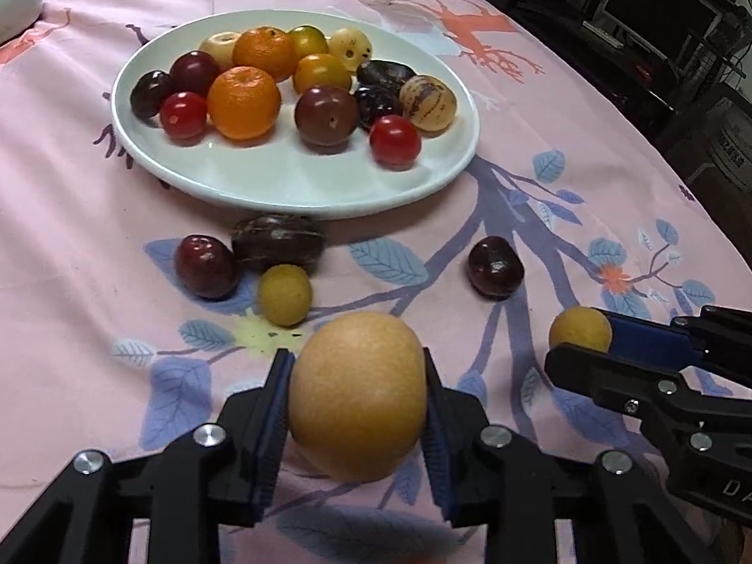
Suppose a detector swapped the horizontal pixel positions of the large tan fruit seen at column 358, row 398 and the dark plum, with x growing rightward. Would the x-value it gives the large tan fruit seen at column 358, row 398 be too small or too large?
Options: too small | too large

too large

If a person has spotted the dark plum, is looking rightward in the picture the right advice for finding the large tan fruit seen at column 358, row 398?
Options: yes | no

no

Suppose you list the objects from nearest to farthest relative to the camera. Is the dark plum listed earlier than the large tan fruit seen at column 358, row 398?
Options: no | yes

no

Rotate this image 180 degrees: would the large tan fruit seen at column 358, row 398 then appear lower than the dark plum?
Options: no | yes

no

Rotate this image 180 degrees: would the large tan fruit seen at column 358, row 398 then appear higher than the dark plum?
Options: yes | no

yes

